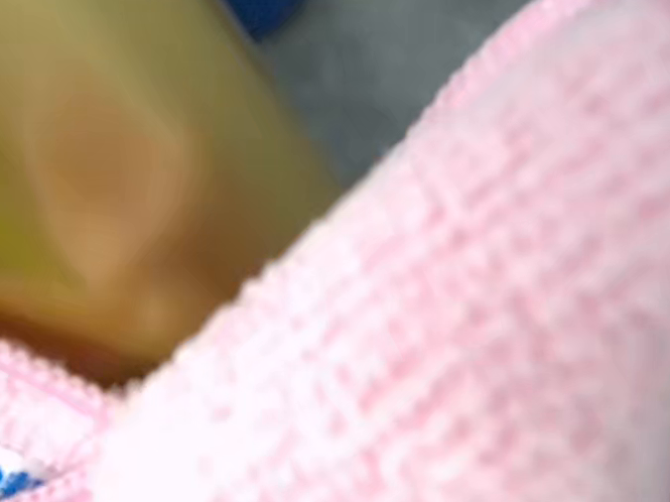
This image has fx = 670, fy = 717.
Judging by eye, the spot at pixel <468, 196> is 5 cm from the camera.
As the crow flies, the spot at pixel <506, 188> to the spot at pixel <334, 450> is 2 cm.
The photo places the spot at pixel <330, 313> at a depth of 5 cm.
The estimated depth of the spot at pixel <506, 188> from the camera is 5 cm.
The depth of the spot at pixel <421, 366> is 5 cm.
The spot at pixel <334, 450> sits 5 cm from the camera.
